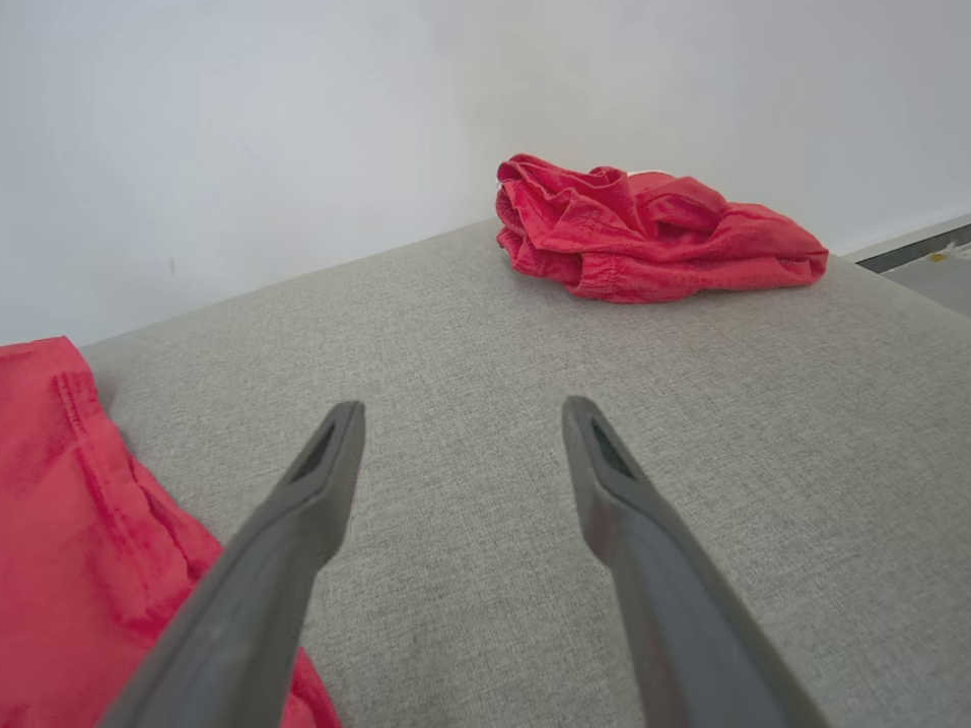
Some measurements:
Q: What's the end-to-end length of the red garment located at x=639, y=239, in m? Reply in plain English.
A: It's 0.189 metres long.
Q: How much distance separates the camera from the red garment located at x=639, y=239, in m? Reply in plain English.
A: Looks like 0.262 metres.
